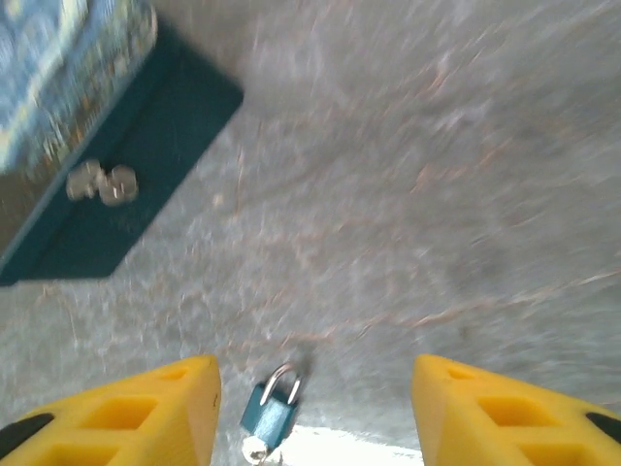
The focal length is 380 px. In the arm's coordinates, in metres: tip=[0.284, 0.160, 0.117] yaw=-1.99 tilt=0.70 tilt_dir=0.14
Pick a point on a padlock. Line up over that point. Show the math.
Padlock: at (270, 413)
Spot straight below the gripper: (400, 325)
Gap right in the picture: about -0.066 m
Gap up in the picture: about -0.046 m
Picture right, in the arm's axes = (cos(yaw), sin(yaw)) = (cos(-1.99), sin(-1.99)) = (-0.407, -0.913)
Picture up, in the arm's axes = (-sin(yaw), cos(yaw)) = (0.913, -0.407)
Move = gap right * picture right + gap up * picture up = -0.066 * (-0.407, -0.913) + (-0.046) * (0.913, -0.407) = (-0.015, 0.079) m
Goal = tip + move = (0.284, 0.160) + (-0.015, 0.079) = (0.269, 0.239) m
Length of the move = sqrt((-0.015)^2 + 0.079^2) = 0.080 m
Lined up before moving (within 0.02 m)? 0.080 >= 0.02, so no
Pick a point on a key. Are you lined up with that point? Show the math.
Key: at (253, 449)
Spot straight below the gripper: (400, 325)
Gap right in the picture: about -0.082 m
Gap up in the picture: about -0.071 m
Picture right, in the arm's axes = (cos(yaw), sin(yaw)) = (cos(-1.99), sin(-1.99)) = (-0.407, -0.913)
Picture up, in the arm's axes = (-sin(yaw), cos(yaw)) = (0.913, -0.407)
Move = gap right * picture right + gap up * picture up = -0.082 * (-0.407, -0.913) + (-0.071) * (0.913, -0.407) = (-0.031, 0.104) m
Goal = tip + move = (0.284, 0.160) + (-0.031, 0.104) = (0.253, 0.264) m
Length of the move = sqrt((-0.031)^2 + 0.104^2) = 0.109 m
Lined up (within 0.02 m)? 0.109 >= 0.02, so no
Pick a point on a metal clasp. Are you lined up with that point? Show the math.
Metal clasp: at (102, 183)
Spot straight below the gripper: (400, 325)
Gap right in the picture: about -0.142 m
Gap up in the picture: about 0.073 m
Picture right, in the arm's axes = (cos(yaw), sin(yaw)) = (cos(-1.99), sin(-1.99)) = (-0.407, -0.913)
Picture up, in the arm's axes = (-sin(yaw), cos(yaw)) = (0.913, -0.407)
Move = gap right * picture right + gap up * picture up = -0.142 * (-0.407, -0.913) + 0.073 * (0.913, -0.407) = (0.124, 0.100) m
Goal = tip + move = (0.284, 0.160) + (0.124, 0.100) = (0.408, 0.260) m
Length of the move = sqrt(0.124^2 + 0.100^2) = 0.159 m
Lined up (within 0.02 m)? 0.159 >= 0.02, so no
